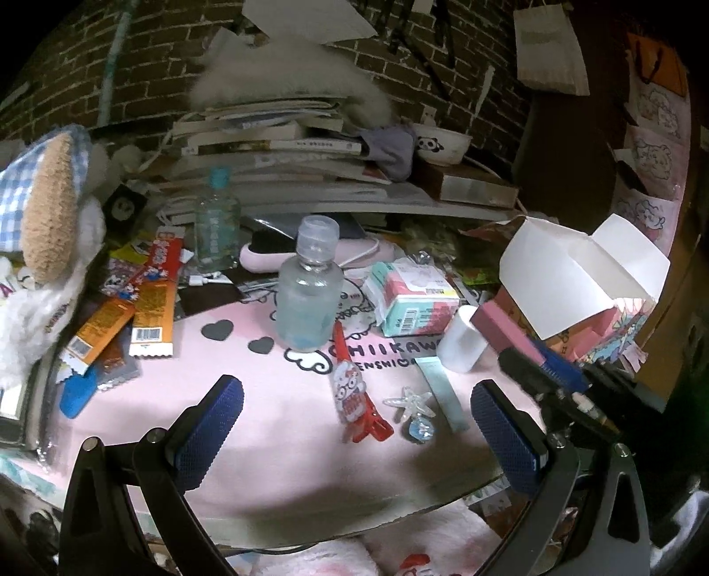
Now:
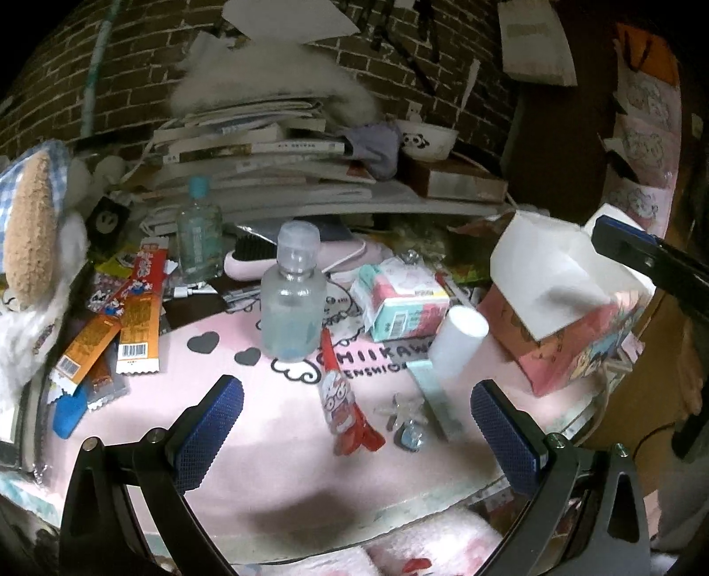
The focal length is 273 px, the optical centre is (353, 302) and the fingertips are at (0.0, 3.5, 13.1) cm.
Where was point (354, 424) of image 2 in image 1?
[364, 413]
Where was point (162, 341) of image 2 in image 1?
[176, 327]
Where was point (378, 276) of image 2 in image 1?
[391, 273]
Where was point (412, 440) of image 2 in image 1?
[419, 432]
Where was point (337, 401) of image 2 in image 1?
[348, 390]
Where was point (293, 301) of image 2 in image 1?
[310, 292]
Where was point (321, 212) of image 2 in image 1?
[336, 210]
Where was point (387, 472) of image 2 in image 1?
[393, 462]
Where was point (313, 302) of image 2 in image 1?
[329, 294]
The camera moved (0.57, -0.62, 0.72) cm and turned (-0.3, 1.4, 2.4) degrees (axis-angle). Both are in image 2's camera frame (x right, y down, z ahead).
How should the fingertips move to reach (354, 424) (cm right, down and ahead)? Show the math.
In image 1: (364, 413)
Lens distortion: too large to triangulate
Depth ≈ 15.9 cm
Right of the camera ≈ 0.1 cm
Down from the camera ≈ 7.7 cm
From the fingertips = (right, down, depth) - fingertips = (0.1, 7.7, 15.9) - (0.0, 3.5, 13.1) = (0.1, 4.2, 2.8) cm
Would the fingertips close on that exact spot? no
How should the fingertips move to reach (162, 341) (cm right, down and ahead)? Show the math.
In image 1: (176, 327)
Lens distortion: too large to triangulate
Depth ≈ 19.2 cm
Right of the camera ≈ -16.6 cm
Down from the camera ≈ 3.4 cm
From the fingertips = (right, down, depth) - fingertips = (-16.6, 3.4, 19.2) - (0.0, 3.5, 13.1) = (-16.6, -0.1, 6.1) cm
Would the fingertips close on that exact spot? no
